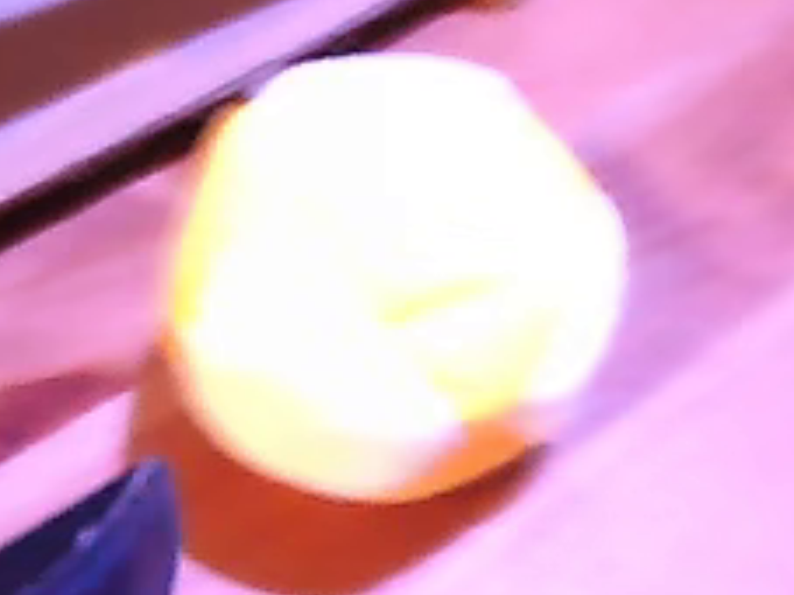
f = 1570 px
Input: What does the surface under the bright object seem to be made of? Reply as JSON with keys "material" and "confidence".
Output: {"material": "possibly wood, too blurry and washed out to be sure", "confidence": "low"}
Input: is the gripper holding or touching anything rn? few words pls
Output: Nothing that I can see
Input: how far away is the object at (397, 278) from the camera in this shot
Output: 18.9 centimetres
Input: Do you know how wide the object at (397, 278) is?
Output: 5.5 centimetres
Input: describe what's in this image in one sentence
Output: A blurry, overexposed close-up of a rounded white and yellow-orange object on a pinkish surface, with a dark blue pointed tip at the lower left and a dark-edged diagonal strip at the upper left.
